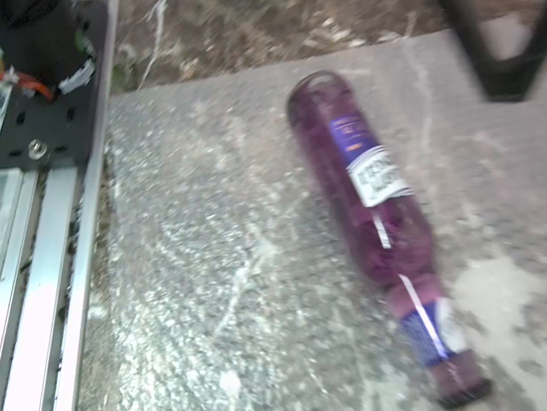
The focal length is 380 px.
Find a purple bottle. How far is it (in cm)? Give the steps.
Location: (375, 208)
Edge pixels: (303, 79), (477, 399)
Size in the image = √((477 - 303)² + (399 - 79)²) = 364 px
Real size ≈ 21.2 cm
Distance from the camera = focal length · real size / size in the image = 380 · 21.2 / 364 = 22.1 cm
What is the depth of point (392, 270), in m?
0.218
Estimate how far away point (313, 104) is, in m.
0.269
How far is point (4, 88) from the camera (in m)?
0.341
